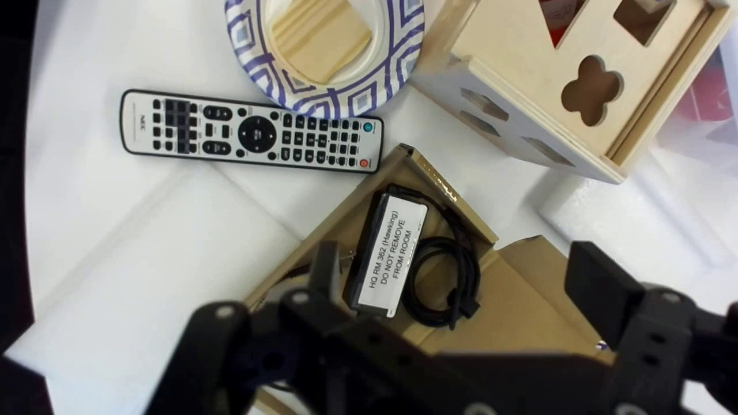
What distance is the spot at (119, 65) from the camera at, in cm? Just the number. 33.8
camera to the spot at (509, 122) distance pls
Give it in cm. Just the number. 32.0
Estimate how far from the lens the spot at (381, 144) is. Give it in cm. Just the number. 38.5
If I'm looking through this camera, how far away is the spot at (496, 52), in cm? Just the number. 27.1
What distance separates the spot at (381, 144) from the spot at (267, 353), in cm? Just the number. 29.1
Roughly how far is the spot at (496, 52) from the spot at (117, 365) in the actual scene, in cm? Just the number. 41.4
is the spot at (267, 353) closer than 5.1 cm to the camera no
